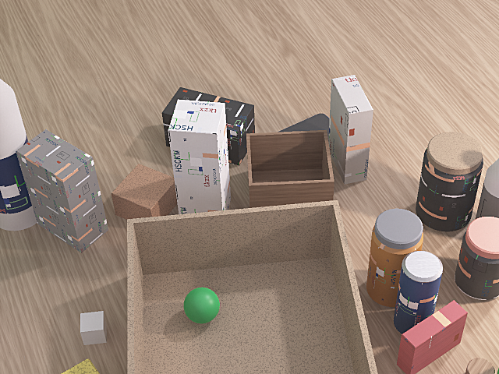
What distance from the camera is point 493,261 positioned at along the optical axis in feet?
3.977

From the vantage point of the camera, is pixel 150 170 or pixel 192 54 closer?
pixel 150 170

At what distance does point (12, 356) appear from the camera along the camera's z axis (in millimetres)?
1235

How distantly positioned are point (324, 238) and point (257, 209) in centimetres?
12.2

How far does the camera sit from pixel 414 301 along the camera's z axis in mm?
1174

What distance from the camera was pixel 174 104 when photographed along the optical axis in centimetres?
148.1

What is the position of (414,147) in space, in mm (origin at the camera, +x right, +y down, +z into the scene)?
(281, -67, 1504)

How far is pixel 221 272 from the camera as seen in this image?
132.4 cm

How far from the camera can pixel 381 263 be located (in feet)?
3.968

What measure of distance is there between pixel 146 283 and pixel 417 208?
0.435 m

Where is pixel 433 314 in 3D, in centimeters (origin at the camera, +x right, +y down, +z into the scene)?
(24.4, 17.0, 117.5)

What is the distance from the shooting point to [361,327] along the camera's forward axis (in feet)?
3.633

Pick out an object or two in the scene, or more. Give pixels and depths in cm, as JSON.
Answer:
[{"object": "can", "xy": [417, 289], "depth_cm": 115.4}, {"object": "ball", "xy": [201, 305], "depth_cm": 122.6}]

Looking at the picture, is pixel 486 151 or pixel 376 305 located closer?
pixel 376 305

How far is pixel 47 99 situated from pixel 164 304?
531 millimetres

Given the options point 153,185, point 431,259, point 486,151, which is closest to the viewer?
point 431,259

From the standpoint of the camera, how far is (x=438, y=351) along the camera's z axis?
3.925 feet

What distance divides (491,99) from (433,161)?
363 mm
